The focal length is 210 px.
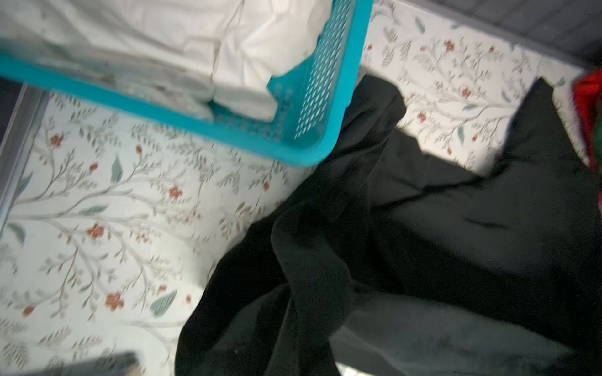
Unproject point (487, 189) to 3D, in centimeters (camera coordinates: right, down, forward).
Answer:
(27.0, 0.1, 30.6)

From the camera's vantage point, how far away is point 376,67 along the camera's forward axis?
31.1 cm

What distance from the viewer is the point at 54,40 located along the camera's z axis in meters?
0.19

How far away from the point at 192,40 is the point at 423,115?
32.6 cm

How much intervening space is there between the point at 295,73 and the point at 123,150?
0.23 meters

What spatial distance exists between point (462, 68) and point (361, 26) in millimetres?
246

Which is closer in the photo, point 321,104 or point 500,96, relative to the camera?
point 321,104

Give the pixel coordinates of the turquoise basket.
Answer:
[194,122]

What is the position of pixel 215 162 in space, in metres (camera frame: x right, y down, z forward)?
(-0.107, -0.029, 0.263)

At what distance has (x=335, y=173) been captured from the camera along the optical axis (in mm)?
260

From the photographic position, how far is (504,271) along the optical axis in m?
0.31

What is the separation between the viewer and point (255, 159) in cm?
27.1

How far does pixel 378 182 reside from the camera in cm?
28.7

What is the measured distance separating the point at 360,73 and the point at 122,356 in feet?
1.44

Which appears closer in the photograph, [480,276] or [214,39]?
[214,39]

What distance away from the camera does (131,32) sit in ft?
0.78

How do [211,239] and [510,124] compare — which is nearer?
[211,239]

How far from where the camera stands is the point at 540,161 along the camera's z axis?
0.32 meters

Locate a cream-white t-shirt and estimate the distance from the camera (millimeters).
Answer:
(195,39), 253 millimeters
